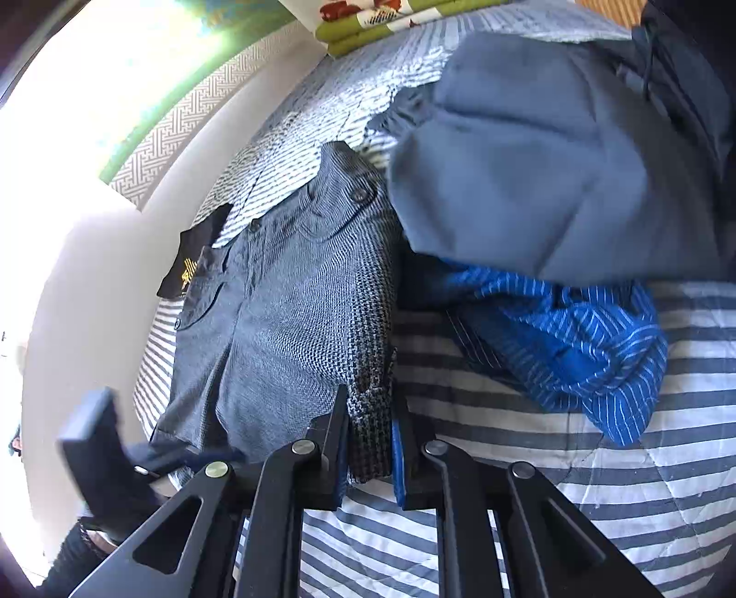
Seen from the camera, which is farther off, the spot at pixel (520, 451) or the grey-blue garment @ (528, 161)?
spot at pixel (520, 451)

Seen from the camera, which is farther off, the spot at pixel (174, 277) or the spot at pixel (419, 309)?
spot at pixel (174, 277)

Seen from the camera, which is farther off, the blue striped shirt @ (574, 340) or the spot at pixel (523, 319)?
spot at pixel (523, 319)

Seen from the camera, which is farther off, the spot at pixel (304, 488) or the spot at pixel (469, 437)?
spot at pixel (469, 437)

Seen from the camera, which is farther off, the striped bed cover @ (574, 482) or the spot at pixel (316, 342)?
spot at pixel (316, 342)

